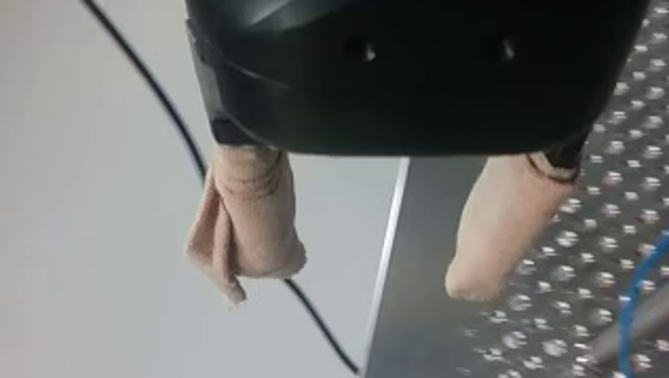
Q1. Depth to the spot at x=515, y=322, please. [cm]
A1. About 32.8 cm.

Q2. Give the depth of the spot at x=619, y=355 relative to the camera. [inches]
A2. About 11.6 in.

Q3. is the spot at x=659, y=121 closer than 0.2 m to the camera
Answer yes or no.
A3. No.

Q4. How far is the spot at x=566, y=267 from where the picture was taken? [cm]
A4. About 33.8 cm.

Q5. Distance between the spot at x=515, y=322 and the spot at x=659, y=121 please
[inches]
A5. About 5.9 in.

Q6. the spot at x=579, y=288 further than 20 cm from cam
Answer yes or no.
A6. Yes.

